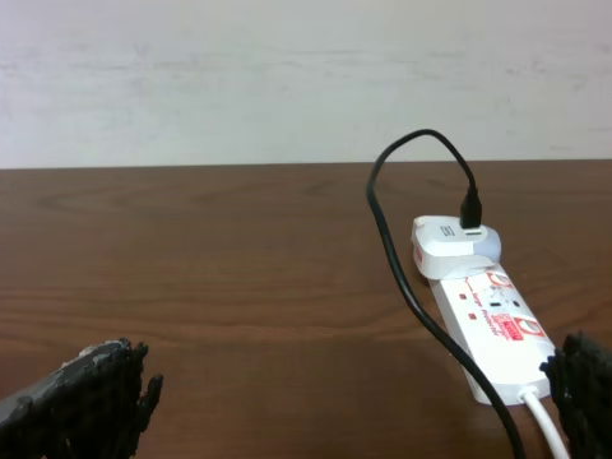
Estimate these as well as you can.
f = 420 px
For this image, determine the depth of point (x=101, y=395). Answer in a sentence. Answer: The distance between the lens and point (x=101, y=395) is 84 millimeters.
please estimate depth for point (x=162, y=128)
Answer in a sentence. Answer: By my estimate, point (x=162, y=128) is 595 millimeters from the camera.
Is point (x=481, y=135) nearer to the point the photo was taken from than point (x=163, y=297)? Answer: no
